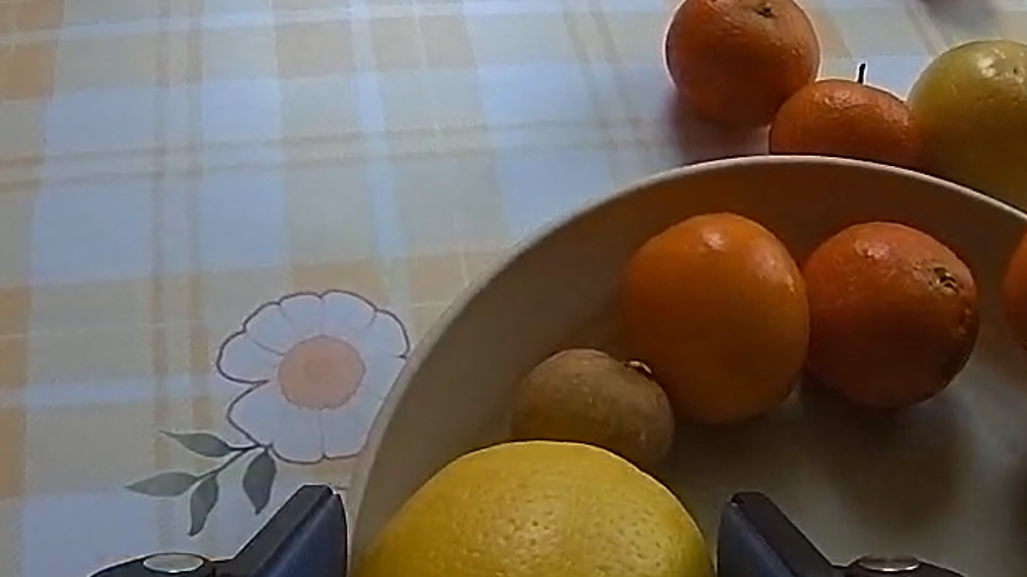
[request] Which way, left or right, should the view swing so the shot moves off the lemon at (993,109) and onto the orange at (713,301)?
[reply] Left
[request] If a finger tracing straight across the picture must touch the lemon before the orange at (713,301), does it start from the right or left?
[reply] Right
